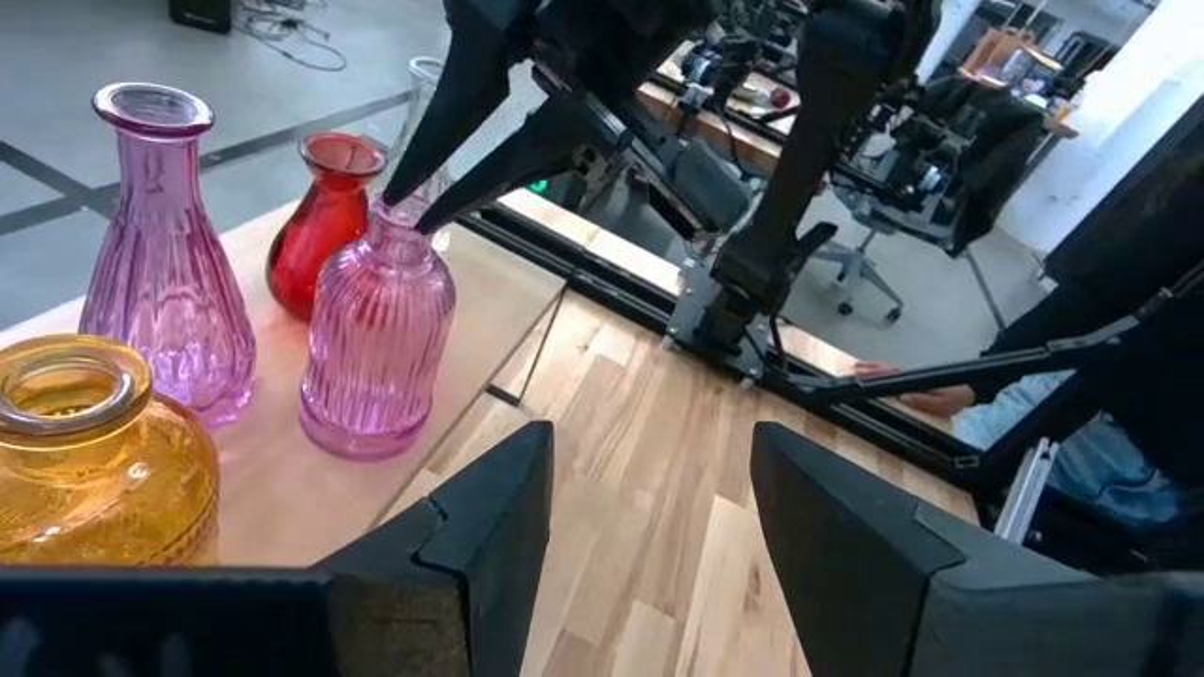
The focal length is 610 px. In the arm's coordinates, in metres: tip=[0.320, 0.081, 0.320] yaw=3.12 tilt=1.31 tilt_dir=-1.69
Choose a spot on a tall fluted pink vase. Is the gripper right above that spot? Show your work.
Tall fluted pink vase: at (168, 245)
Going straight down, the gripper lands: below the picture
Gap right in the picture: about -0.163 m
Gap up in the picture: about 0.137 m
Picture right, in the arm's axes = (cos(yaw), sin(yaw)) = (cos(3.12), sin(3.12)) = (-1.000, 0.022)
Picture up, in the arm's axes = (-sin(yaw), cos(yaw)) = (-0.022, -1.000)
Move = gap right * picture right + gap up * picture up = -0.163 * (-1.000, 0.022) + 0.137 * (-0.022, -1.000) = (0.160, -0.141) m
New position = tip + move = (0.320, 0.081) + (0.160, -0.141) = (0.480, -0.060) m
Length of the move = sqrt(0.160^2 + (-0.141)^2) = 0.213 m
Lined up (within 0.02 m)? 0.213 >= 0.02, so no
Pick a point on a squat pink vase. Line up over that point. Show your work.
Squat pink vase: at (379, 330)
Going straight down, the gripper lands: below the picture
Gap right in the picture: about -0.079 m
Gap up in the picture: about 0.136 m
Picture right, in the arm's axes = (cos(yaw), sin(yaw)) = (cos(3.12), sin(3.12)) = (-1.000, 0.022)
Picture up, in the arm's axes = (-sin(yaw), cos(yaw)) = (-0.022, -1.000)
Move = gap right * picture right + gap up * picture up = -0.079 * (-1.000, 0.022) + 0.136 * (-0.022, -1.000) = (0.076, -0.138) m
New position = tip + move = (0.320, 0.081) + (0.076, -0.138) = (0.396, -0.057) m
Length of the move = sqrt(0.076^2 + (-0.138)^2) = 0.158 m
Lined up already (within 0.02 m)? 0.158 >= 0.02, so no
